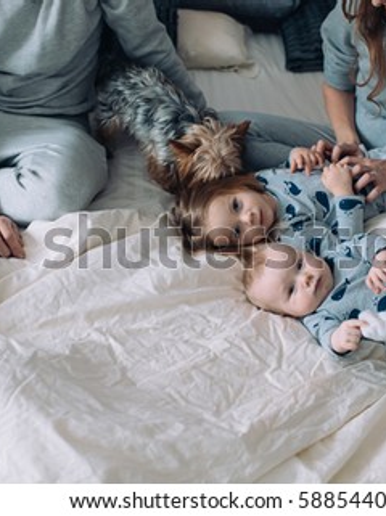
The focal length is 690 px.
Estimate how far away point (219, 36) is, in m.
2.070
